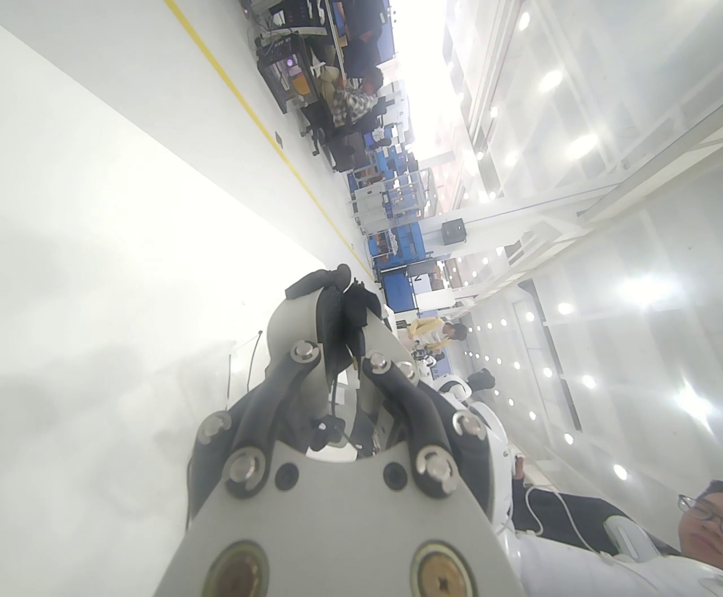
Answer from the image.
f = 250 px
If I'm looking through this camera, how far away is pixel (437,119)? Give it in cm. 629.4 cm
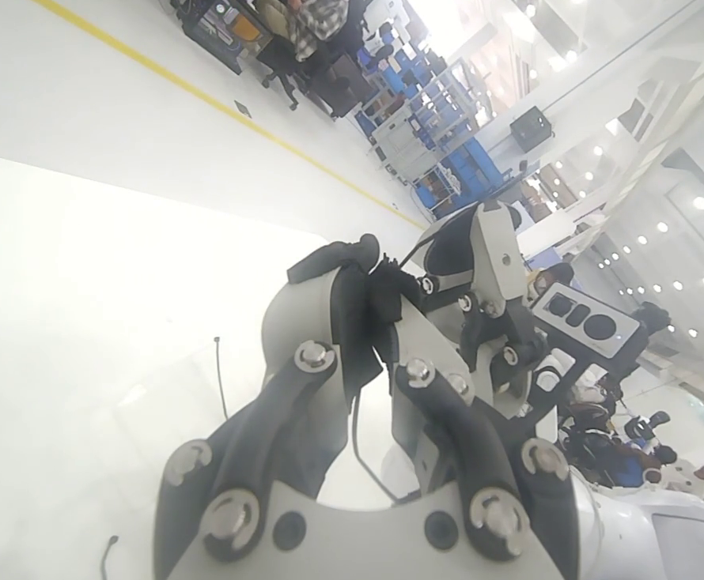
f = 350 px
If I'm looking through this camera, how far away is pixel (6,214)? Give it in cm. 33.2 cm
